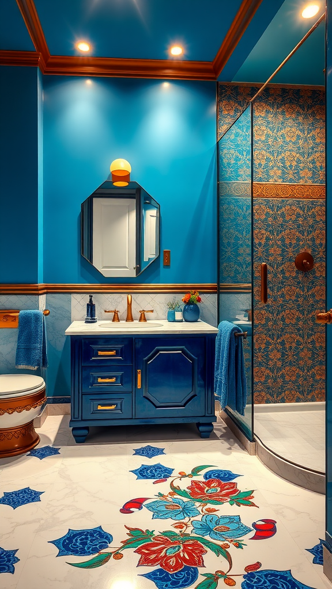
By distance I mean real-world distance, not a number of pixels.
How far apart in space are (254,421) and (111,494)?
47.2 inches

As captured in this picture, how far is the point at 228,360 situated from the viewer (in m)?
2.74

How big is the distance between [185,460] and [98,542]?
90 cm

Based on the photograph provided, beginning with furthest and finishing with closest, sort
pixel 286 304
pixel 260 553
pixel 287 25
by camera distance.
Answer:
1. pixel 286 304
2. pixel 287 25
3. pixel 260 553

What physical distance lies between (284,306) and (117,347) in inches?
53.0

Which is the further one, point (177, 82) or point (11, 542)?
point (177, 82)

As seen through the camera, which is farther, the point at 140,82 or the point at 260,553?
the point at 140,82

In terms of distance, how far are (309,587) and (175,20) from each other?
313cm

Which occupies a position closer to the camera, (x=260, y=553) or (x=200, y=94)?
(x=260, y=553)

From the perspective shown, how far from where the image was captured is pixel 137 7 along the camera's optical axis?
2.62 meters

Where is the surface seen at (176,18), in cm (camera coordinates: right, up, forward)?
(7, 179, 276)

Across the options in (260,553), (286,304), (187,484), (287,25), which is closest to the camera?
(260,553)

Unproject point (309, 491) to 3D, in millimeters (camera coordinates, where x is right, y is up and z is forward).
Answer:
(732, -1009, 2182)

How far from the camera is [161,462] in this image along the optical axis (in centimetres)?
254

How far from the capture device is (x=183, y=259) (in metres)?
3.46

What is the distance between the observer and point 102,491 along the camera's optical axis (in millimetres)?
2191

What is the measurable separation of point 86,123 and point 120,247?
1.01m

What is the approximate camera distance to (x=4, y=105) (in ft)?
10.2

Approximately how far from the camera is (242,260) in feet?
9.21

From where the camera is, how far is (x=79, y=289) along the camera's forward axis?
3.37 m

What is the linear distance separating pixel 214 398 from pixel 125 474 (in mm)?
1022

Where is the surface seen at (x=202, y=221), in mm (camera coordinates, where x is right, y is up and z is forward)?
(297, 592, 3465)

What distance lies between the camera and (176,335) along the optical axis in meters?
2.88
